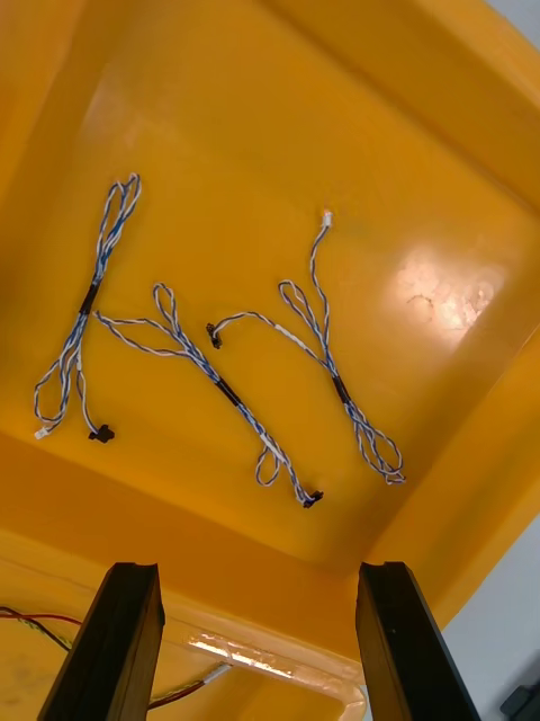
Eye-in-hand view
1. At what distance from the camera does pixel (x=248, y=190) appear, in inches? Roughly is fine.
About 9 inches from the camera.
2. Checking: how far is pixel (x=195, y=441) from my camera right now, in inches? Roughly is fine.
That's 11 inches.
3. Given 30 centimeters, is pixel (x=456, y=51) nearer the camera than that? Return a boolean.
True
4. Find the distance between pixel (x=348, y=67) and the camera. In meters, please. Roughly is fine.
Estimated at 0.22 meters.
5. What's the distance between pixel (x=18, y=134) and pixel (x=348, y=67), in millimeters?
Around 163 millimeters.
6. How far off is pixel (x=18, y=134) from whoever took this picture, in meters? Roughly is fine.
It's roughly 0.21 meters from the lens.
